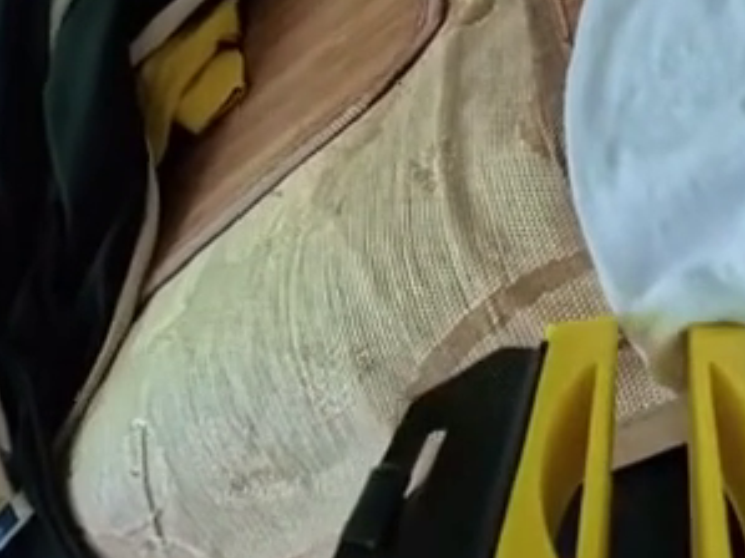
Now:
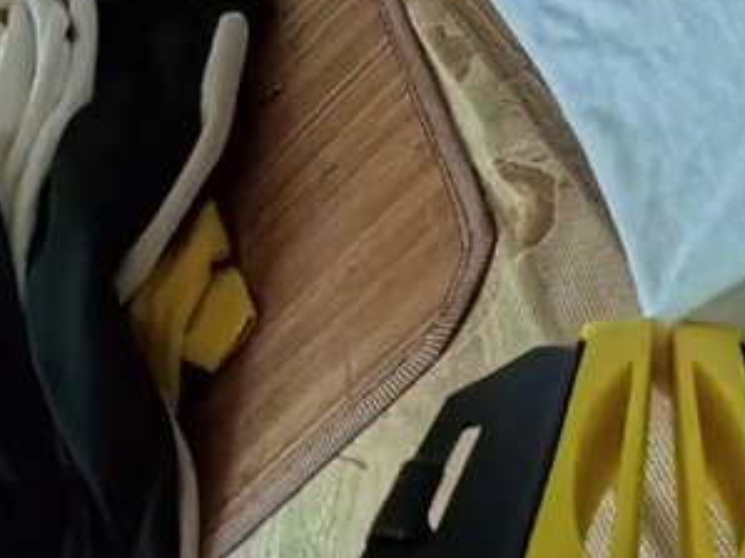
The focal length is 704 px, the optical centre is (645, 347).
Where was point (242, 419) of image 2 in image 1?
[209, 173]
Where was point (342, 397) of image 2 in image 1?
[287, 148]
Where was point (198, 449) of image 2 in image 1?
[167, 197]
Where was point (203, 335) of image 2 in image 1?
[195, 99]
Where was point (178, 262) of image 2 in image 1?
[190, 37]
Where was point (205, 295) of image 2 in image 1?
[205, 66]
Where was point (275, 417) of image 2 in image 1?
[233, 169]
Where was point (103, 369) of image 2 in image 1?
[101, 110]
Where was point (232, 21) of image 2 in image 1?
out of view
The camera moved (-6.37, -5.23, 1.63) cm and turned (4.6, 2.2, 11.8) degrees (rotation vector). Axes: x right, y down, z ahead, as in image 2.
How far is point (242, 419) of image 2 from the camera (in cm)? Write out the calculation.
Same point in image 1: (209, 173)
Lens distortion: too large to triangulate
Estimated depth ≈ 31.5 cm
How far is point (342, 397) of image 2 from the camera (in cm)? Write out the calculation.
Same point in image 1: (287, 148)
Lens distortion: too large to triangulate
Estimated depth ≈ 27.6 cm
